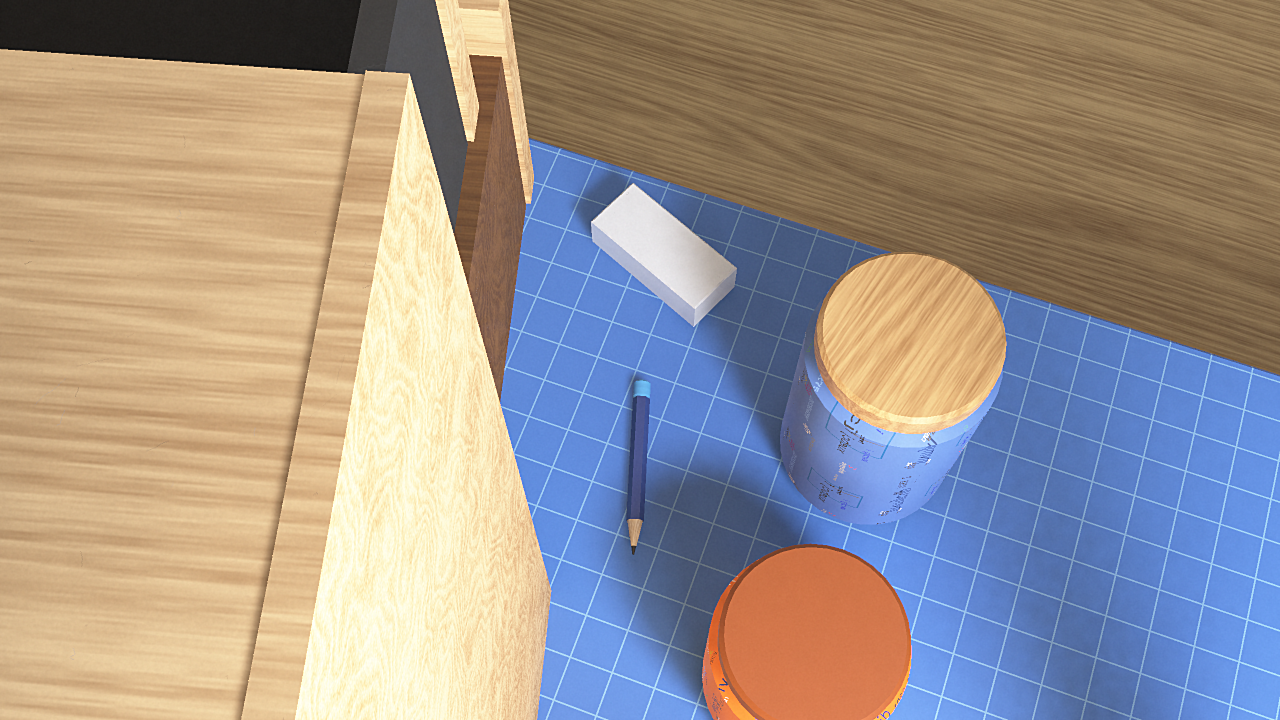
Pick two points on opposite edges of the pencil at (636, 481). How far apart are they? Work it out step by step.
True span ~ 8.5 cm
Endpoints: (633, 554), (642, 380)
Apparent span = sqrt((642 - 633)**2 + (554 - 380)**2) = 174 px
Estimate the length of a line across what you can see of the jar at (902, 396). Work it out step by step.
True span ~ 7.7 cm
Endpoints: (805, 334), (968, 439)
Apparent span = sqrt((968 - 805)**2 + (439 - 334)**2) = 194 px
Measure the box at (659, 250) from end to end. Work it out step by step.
True span ~ 7.4 cm
Endpoints: (607, 206), (718, 300)
Apparent span = sqrt((718 - 607)**2 + (300 - 206)**2) = 145 px
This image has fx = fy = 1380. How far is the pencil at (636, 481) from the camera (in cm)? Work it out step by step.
Distance = focal length * true span / apparent span = 1380 * 8.5 / 174 = 67.4 cm
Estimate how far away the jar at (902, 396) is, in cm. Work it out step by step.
Distance = focal length * true span / apparent span = 1380 * 7.7 / 194 = 54.8 cm
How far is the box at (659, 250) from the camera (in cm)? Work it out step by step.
Distance = focal length * true span / apparent span = 1380 * 7.4 / 145 = 70.4 cm
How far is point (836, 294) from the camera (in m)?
0.55
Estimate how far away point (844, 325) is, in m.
0.54
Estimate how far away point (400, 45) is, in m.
0.31
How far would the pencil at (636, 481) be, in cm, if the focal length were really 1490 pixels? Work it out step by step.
Distance = focal length * true span / apparent span = 1490 * 8.5 / 174 = 72.8 cm
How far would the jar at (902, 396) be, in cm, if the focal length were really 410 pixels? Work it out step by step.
Distance = focal length * true span / apparent span = 410 * 7.7 / 194 = 16.3 cm
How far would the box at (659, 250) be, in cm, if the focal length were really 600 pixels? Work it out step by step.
Distance = focal length * true span / apparent span = 600 * 7.4 / 145 = 30.6 cm
